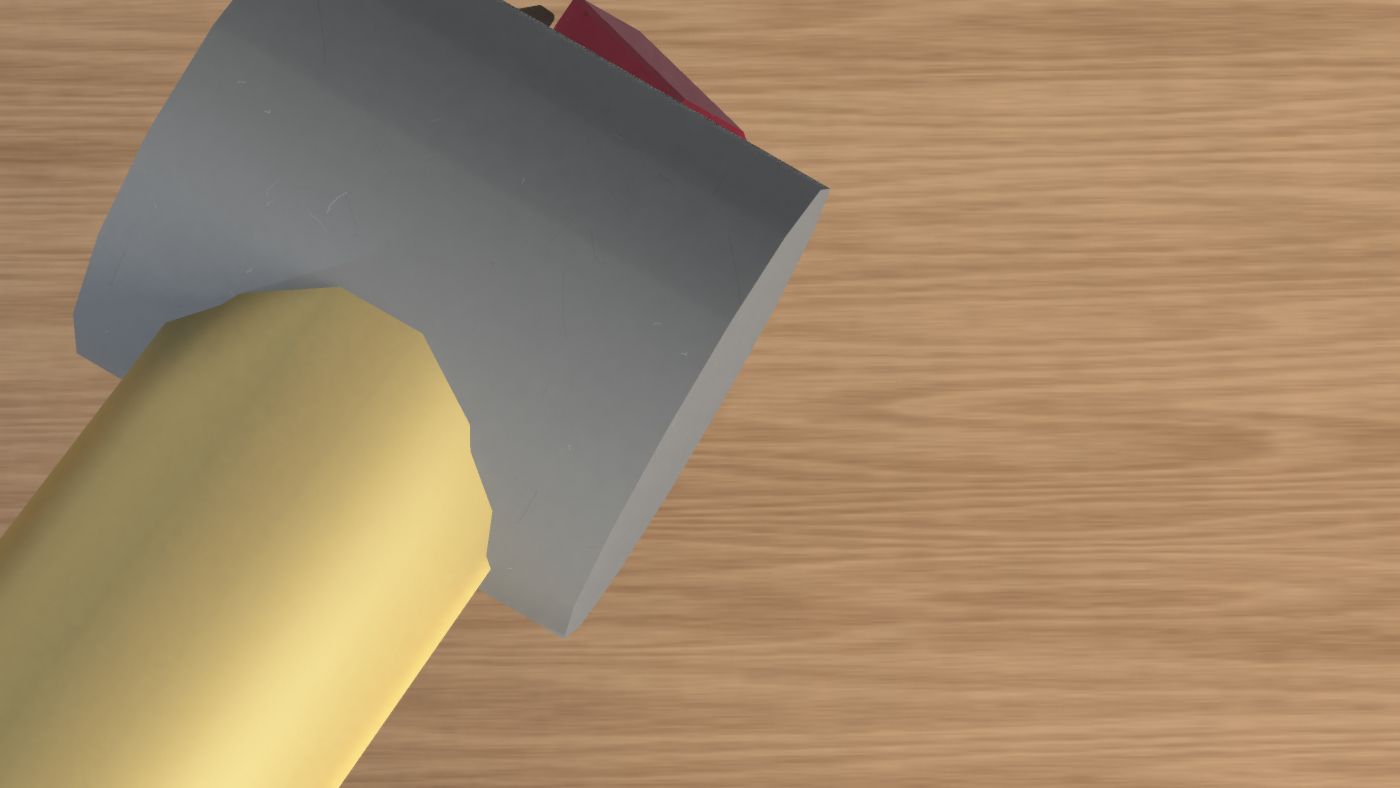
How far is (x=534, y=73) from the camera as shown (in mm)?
649

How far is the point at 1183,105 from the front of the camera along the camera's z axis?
6.633ft

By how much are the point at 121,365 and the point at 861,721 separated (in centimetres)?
133.4

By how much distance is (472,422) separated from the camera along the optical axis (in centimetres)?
63.6

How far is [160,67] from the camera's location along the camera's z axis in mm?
2022

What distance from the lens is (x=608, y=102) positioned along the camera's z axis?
652mm

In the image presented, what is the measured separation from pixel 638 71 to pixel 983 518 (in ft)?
3.50

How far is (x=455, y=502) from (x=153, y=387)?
50mm

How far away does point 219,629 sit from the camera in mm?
610

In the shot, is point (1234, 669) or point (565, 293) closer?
point (565, 293)

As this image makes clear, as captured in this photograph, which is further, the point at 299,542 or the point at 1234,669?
the point at 1234,669

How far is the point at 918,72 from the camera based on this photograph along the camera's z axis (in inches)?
79.67

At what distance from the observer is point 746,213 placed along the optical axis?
0.64m

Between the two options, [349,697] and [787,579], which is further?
[787,579]

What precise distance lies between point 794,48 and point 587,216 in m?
1.40

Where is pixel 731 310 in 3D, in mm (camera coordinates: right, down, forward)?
(5, -13, 632)

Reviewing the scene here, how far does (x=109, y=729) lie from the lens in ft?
1.97

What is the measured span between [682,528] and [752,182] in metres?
1.34

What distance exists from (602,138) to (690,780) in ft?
4.43

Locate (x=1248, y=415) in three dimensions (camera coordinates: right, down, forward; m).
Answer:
(0.269, 0.011, 2.000)

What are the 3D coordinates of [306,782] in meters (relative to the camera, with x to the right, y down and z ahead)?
(-0.060, 0.059, 0.622)
